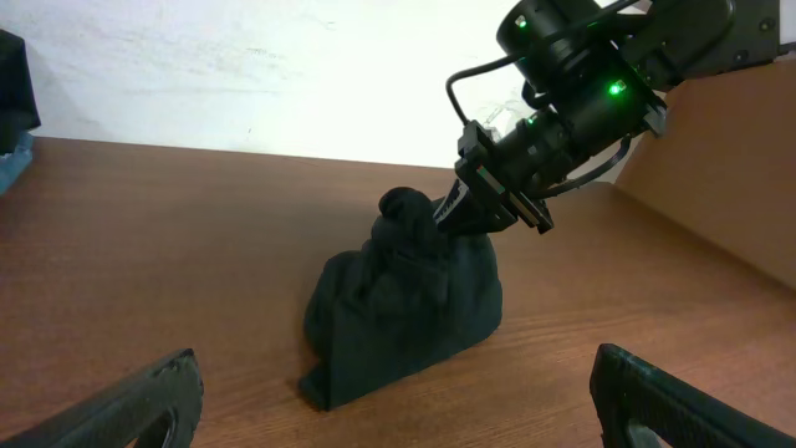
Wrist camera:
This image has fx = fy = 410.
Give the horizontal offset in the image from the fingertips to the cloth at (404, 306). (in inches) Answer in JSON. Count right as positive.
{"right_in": 0.2}
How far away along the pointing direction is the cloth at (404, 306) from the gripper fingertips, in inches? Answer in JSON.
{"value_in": 8.1}
